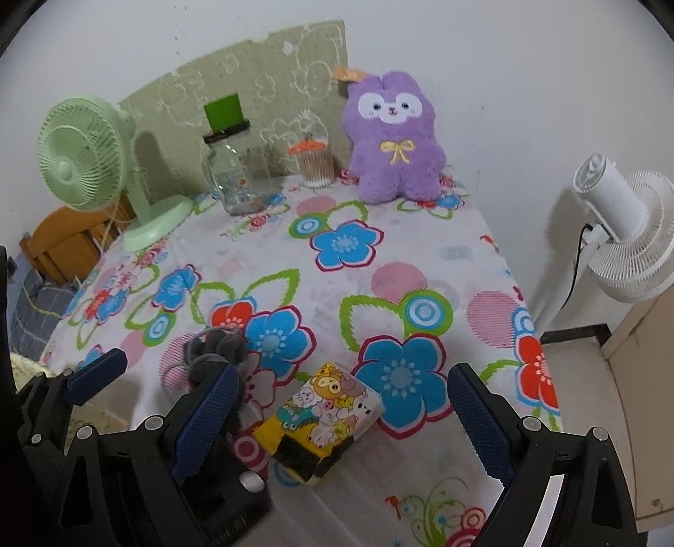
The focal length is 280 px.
Q1. Camera distance of the spot at pixel (x=229, y=188)?
A1. 37.5 cm.

Q2. Which is further off, the spot at pixel (x=148, y=148) or the spot at pixel (x=460, y=440)?
A2. The spot at pixel (x=148, y=148).

Q3. What distance is the spot at pixel (x=268, y=445) from the camera at?
A3. 14.3 cm.

